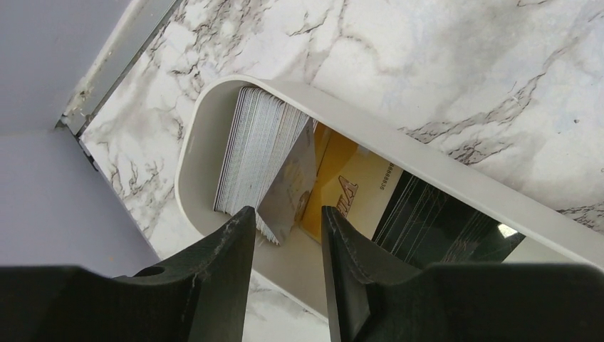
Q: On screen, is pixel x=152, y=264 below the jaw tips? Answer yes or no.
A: yes
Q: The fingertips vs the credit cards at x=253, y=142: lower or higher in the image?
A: lower
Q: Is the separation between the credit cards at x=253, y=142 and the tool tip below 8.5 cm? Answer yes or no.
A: yes
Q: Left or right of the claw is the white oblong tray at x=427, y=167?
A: right
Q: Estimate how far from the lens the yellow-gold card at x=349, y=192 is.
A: 20.8 cm
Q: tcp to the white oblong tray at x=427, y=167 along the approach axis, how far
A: 1.2 cm
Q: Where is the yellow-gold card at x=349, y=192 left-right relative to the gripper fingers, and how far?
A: right by 3.7 cm
